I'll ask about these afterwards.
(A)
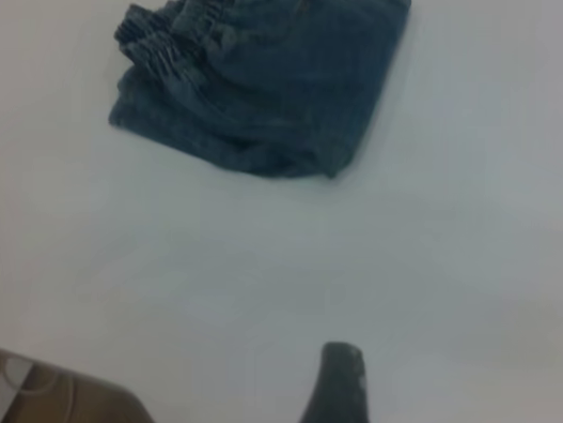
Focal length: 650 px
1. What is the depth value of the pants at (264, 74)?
The pants at (264, 74) sits about 63.0 cm away.
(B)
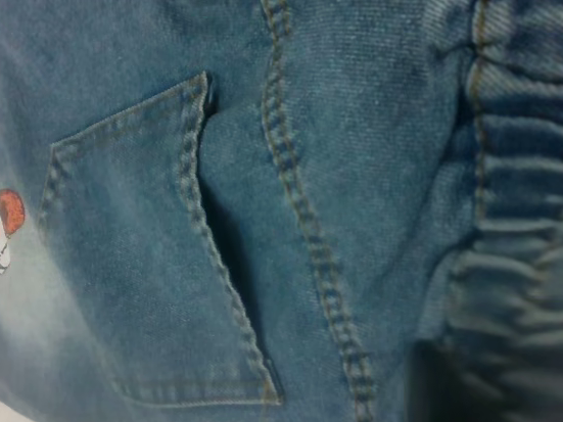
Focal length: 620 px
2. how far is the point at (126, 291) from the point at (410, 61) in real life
Close to 16.6 cm.
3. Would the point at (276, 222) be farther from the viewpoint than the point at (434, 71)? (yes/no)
Yes.
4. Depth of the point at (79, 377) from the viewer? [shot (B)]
Looks like 30.7 cm.
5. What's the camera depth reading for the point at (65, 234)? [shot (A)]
Roughly 60.2 cm from the viewpoint.
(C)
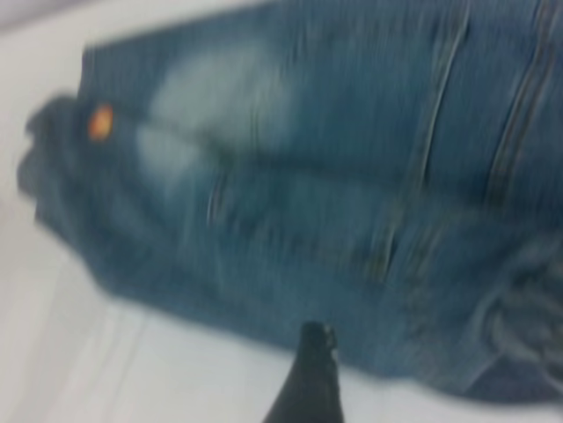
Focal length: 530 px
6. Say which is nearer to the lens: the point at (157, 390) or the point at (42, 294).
The point at (157, 390), I think.
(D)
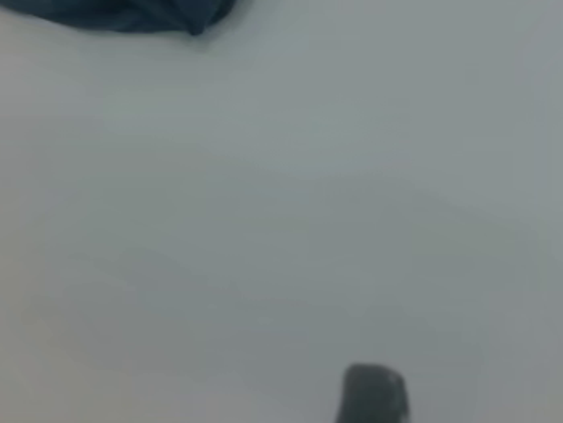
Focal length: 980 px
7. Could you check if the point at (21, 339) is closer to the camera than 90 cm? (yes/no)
Yes.
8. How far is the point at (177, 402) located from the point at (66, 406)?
Just about 4.8 cm.
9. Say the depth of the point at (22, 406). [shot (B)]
Roughly 36.0 cm from the viewpoint.
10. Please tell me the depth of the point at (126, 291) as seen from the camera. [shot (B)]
Looks like 26.0 cm.
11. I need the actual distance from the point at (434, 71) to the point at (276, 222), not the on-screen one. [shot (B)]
The distance is about 7.0 cm.
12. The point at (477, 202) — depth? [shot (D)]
I'd say 48.2 cm.
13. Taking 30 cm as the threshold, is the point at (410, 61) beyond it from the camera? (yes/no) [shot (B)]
No.
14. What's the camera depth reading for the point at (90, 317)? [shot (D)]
45.0 cm from the camera.
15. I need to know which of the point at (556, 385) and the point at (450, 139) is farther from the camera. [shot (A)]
The farther one is the point at (450, 139).
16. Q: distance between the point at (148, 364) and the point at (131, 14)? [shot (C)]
That's roughly 30.6 cm.
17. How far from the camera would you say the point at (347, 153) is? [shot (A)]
57.7 cm or so.
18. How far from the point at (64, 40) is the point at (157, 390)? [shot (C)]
roughly 37.6 cm
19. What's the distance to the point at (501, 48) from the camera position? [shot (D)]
That's 52.8 cm.
